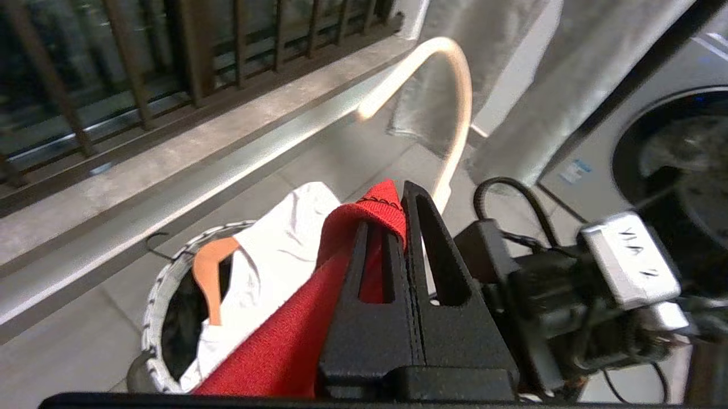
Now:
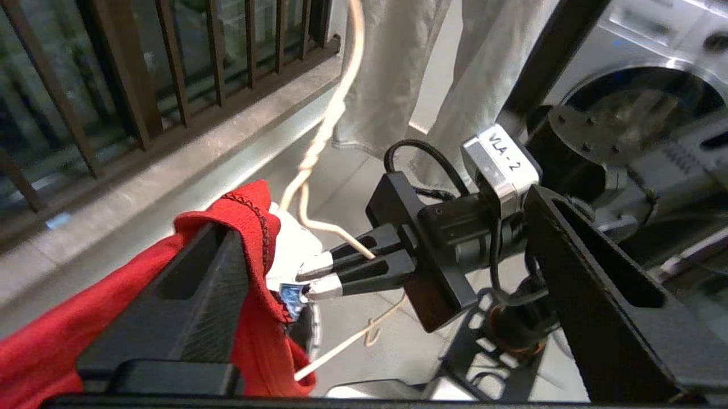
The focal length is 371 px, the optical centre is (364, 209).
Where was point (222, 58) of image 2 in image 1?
[285, 20]
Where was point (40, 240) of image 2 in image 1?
[85, 184]
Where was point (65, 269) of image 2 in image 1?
[105, 216]
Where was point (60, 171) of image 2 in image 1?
[111, 117]
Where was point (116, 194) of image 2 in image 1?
[162, 148]
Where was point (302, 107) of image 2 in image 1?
[355, 83]
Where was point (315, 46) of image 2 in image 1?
[378, 21]
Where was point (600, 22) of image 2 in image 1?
[698, 35]
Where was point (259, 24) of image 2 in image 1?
out of view
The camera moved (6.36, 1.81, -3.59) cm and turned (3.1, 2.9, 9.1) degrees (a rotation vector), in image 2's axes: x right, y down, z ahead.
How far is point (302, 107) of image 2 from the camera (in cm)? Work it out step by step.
In image 1: (355, 83)
Lens distortion: small
With the camera's turn undone = (355, 83) rotated by (-3.1, -2.9, -9.1) degrees = (319, 109)
Disparity in x = 319 - 302 = 17 px
Pixels from centre = 319 - 364 = -45 px
Depth = (focal length * move right - pixels from centre * move ahead) / disparity = (371 * 6.36 - (-45) * (-3.59)) / 17 = (2359.56 - 161.55) / 17 = 2198.01 / 17 = 129.3 cm
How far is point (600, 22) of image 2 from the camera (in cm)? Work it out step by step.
In image 1: (698, 35)
Lens distortion: small
With the camera's turn undone = (698, 35) rotated by (-3.1, -2.9, -9.1) degrees = (630, 20)
Disparity in x = 630 - 600 = 30 px
Pixels from centre = 630 - 364 = 266 px
Depth = (focal length * move right - pixels from centre * move ahead) / disparity = (371 * 6.36 - 266 * (-3.59)) / 30 = (2359.56 - (-954.94)) / 30 = 3314.5 / 30 = 110.5 cm
